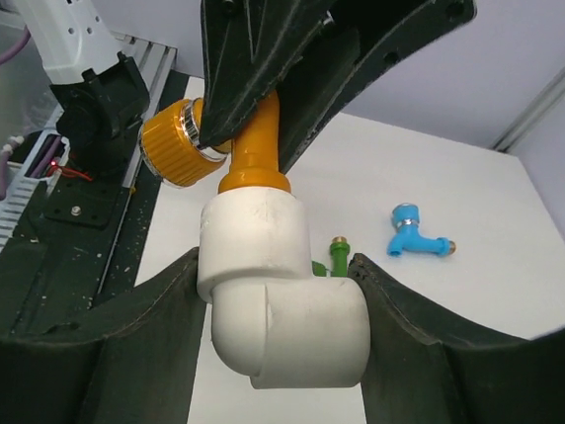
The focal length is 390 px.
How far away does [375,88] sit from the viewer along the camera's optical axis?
29.94 inches

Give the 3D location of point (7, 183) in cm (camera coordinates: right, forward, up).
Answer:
(-32.1, 44.9, 3.3)

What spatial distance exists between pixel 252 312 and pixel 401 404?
42mm

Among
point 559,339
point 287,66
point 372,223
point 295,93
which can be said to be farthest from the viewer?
point 372,223

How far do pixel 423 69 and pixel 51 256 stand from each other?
0.68 m

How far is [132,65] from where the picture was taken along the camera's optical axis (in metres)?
0.41

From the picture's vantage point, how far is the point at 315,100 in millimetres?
163

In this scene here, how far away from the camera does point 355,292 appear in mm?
114

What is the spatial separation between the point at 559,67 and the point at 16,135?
907mm

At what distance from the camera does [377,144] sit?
0.70 m

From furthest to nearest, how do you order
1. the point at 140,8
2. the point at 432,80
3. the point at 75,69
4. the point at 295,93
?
the point at 432,80
the point at 140,8
the point at 75,69
the point at 295,93

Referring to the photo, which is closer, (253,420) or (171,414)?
(171,414)

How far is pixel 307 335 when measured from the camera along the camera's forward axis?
0.10 metres

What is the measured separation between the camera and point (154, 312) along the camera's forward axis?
3.42 inches

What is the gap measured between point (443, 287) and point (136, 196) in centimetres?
43.4

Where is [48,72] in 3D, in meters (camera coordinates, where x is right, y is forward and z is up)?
(-0.229, 0.377, 0.137)

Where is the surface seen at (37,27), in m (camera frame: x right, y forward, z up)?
(-0.224, 0.351, 0.169)

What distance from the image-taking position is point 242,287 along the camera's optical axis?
10.8 centimetres

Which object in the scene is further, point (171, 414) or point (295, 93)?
point (295, 93)

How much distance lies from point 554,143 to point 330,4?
786 mm

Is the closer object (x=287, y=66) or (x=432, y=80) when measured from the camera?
(x=287, y=66)

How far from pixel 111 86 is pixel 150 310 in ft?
1.22

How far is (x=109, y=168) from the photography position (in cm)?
47.9
